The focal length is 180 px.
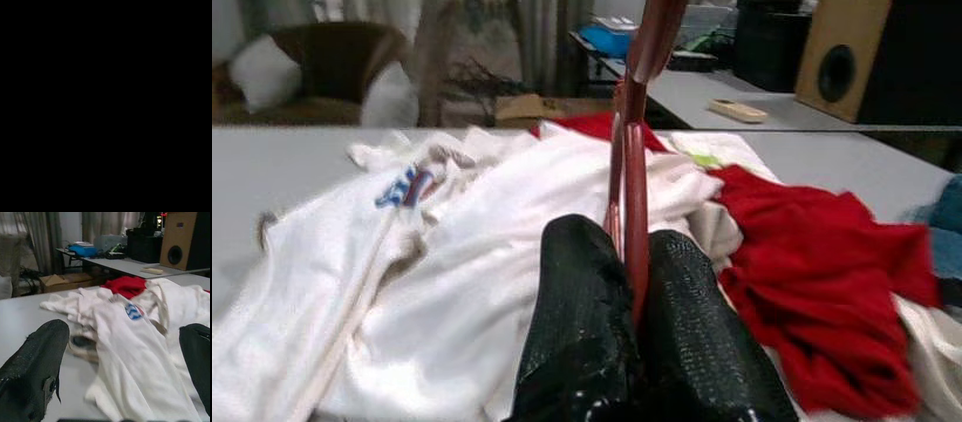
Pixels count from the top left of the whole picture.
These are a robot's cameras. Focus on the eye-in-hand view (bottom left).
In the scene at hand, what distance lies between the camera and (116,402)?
0.243 m

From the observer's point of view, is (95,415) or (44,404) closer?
(44,404)

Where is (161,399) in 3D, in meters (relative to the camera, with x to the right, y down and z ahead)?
(0.073, 0.107, 0.227)

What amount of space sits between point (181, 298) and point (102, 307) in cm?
16.4

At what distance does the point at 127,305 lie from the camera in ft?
1.206

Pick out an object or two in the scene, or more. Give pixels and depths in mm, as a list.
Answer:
- blue logo [133,312]: 348 mm

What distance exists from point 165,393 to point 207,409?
171 mm

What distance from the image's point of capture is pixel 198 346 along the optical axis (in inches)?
3.20

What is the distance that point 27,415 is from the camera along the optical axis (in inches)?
2.49

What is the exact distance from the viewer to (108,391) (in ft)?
0.852

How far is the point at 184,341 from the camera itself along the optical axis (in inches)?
3.76

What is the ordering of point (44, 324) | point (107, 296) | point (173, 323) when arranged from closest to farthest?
1. point (44, 324)
2. point (173, 323)
3. point (107, 296)

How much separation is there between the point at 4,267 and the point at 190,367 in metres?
1.359

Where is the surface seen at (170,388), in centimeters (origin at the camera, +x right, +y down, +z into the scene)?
(8.9, 9.8, 23.9)

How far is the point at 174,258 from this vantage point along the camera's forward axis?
42.13 inches

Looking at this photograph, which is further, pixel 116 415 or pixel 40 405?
pixel 116 415

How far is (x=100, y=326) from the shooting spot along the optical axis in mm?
325

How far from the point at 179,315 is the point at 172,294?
0.062 m
